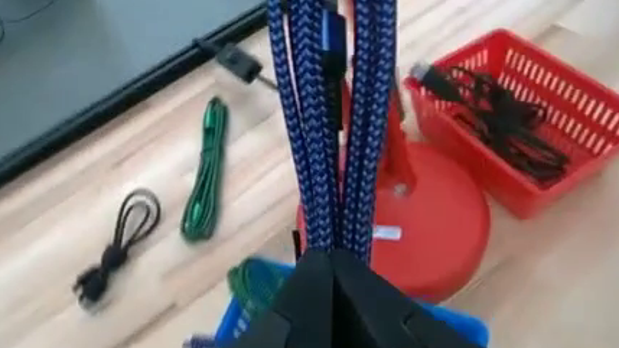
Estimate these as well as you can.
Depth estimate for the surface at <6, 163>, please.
46.4 cm

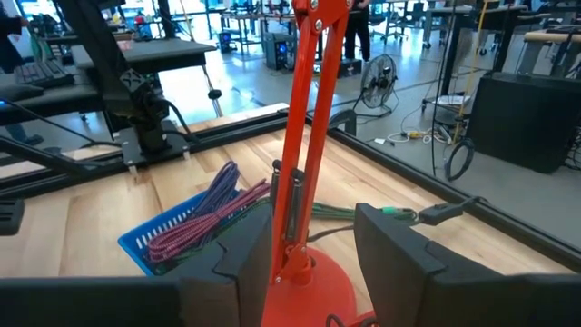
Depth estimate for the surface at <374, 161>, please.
59.2 cm

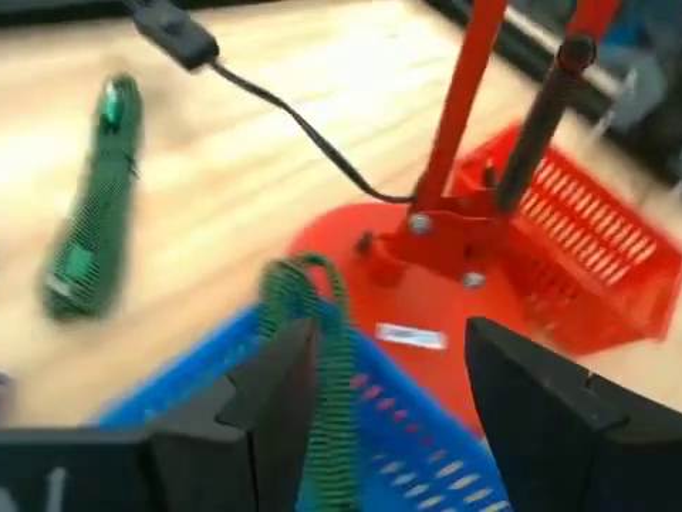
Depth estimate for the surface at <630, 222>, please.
31.4 cm

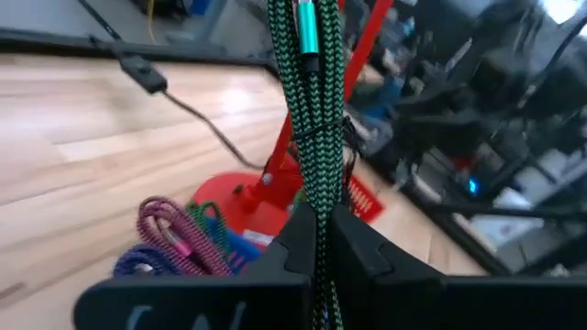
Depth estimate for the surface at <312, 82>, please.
9.7 cm

